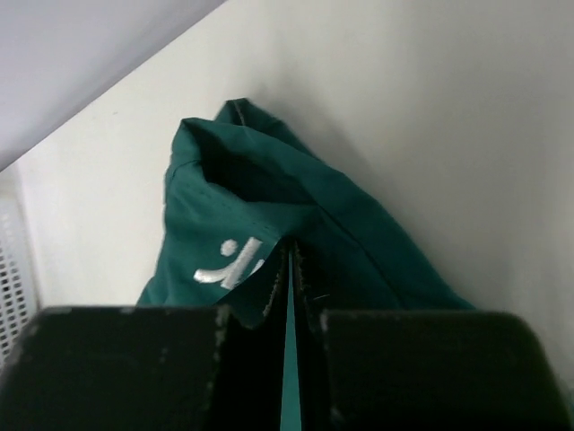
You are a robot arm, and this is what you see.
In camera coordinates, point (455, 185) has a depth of 12.5 cm.
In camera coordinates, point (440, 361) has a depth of 3.3 cm.
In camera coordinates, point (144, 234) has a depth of 27.0 cm.
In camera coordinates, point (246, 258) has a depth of 16.8 cm.
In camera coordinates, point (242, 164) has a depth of 17.4 cm.
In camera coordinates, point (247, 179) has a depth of 17.3 cm.
